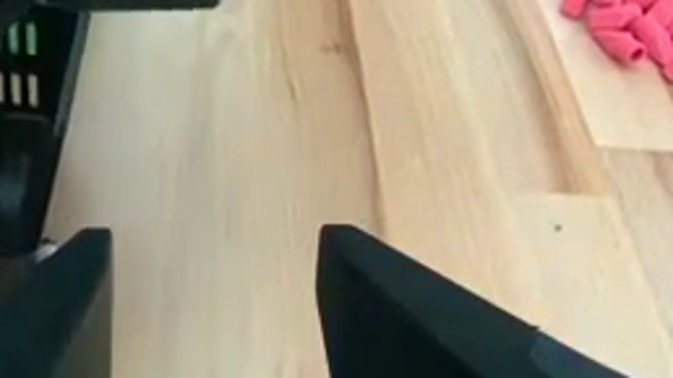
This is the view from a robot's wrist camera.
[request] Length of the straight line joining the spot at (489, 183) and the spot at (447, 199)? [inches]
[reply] Roughly 0.8 inches.
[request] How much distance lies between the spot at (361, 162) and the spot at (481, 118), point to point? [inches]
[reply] Roughly 2.4 inches.
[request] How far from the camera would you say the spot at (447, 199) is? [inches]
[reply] Roughly 13.5 inches.
